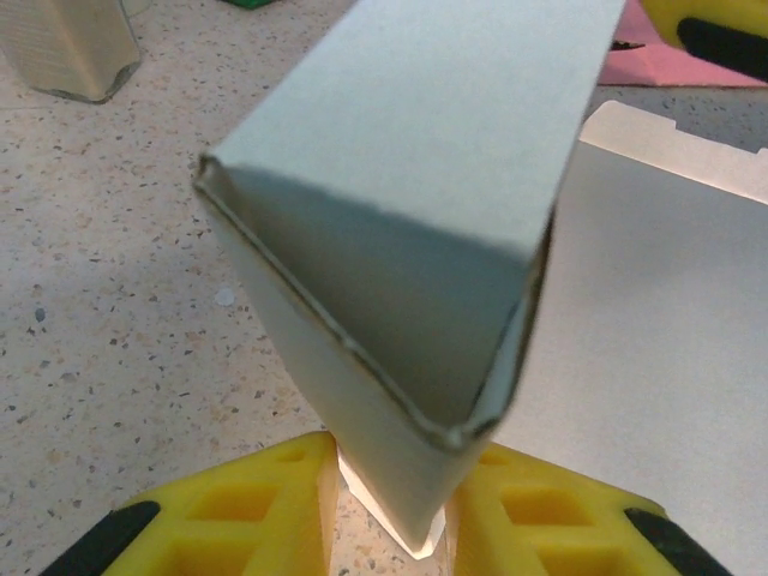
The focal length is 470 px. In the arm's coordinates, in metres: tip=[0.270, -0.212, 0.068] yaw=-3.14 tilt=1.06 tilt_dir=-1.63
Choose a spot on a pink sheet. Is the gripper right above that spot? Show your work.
Pink sheet: at (654, 65)
Where the gripper would land: (370, 504)
Gap right in the picture: about 0.155 m
Gap up in the picture: about 0.233 m
Picture right, in the arm's axes = (cos(yaw), sin(yaw)) = (cos(-3.14), sin(-3.14)) = (-1.000, -0.002)
Picture up, in the arm's axes = (-sin(yaw), cos(yaw)) = (0.002, -1.000)
Move = gap right * picture right + gap up * picture up = 0.155 * (-1.000, -0.002) + 0.233 * (0.002, -1.000) = (-0.155, -0.233) m
New position = tip + move = (0.270, -0.212) + (-0.155, -0.233) = (0.115, -0.445) m
Distance to move = sqrt((-0.155)^2 + (-0.233)^2) = 0.280 m
Lined up (within 0.02 m)? 0.280 >= 0.02, so no
